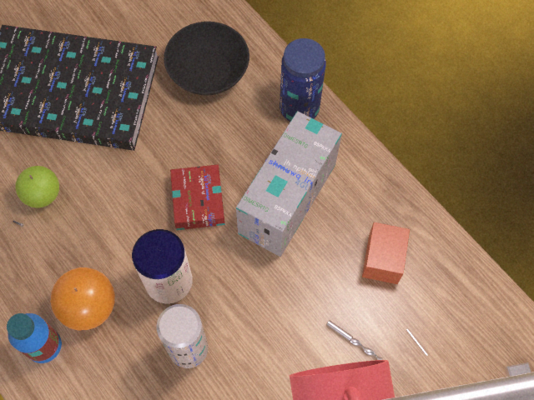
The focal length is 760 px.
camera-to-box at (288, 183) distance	1003 mm
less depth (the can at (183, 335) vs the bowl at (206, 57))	the can
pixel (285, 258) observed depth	1069 mm
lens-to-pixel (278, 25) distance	2005 mm
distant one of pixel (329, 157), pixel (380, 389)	pixel (329, 157)
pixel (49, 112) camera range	1127 mm
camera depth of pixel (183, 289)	1015 mm
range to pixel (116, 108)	1130 mm
